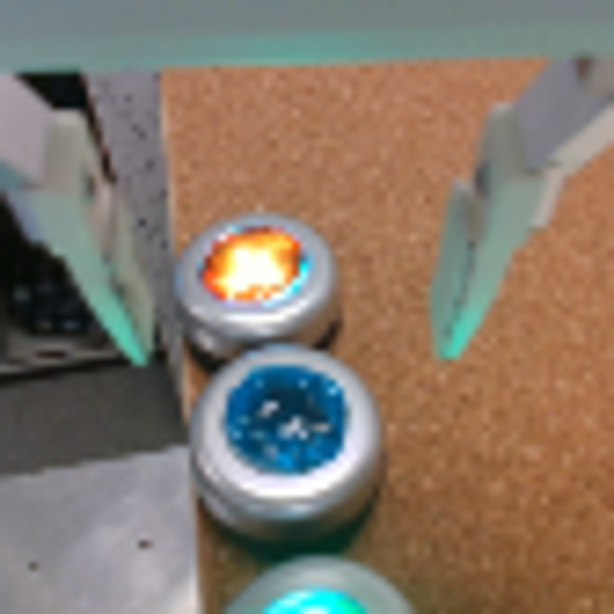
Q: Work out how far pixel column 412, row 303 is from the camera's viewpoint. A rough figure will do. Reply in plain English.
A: Pixel column 412, row 303 sits about 0.35 m away.
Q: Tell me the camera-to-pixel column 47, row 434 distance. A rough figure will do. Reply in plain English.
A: Roughly 1.79 m.
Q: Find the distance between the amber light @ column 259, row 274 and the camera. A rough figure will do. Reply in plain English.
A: Roughly 0.31 m.
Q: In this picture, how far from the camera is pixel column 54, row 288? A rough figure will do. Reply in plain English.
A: 1.81 m from the camera.
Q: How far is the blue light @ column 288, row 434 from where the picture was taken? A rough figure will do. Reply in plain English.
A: Close to 0.26 m.
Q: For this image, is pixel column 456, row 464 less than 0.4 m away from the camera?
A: yes
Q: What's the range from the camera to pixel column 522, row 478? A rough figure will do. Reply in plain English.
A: 0.29 m.
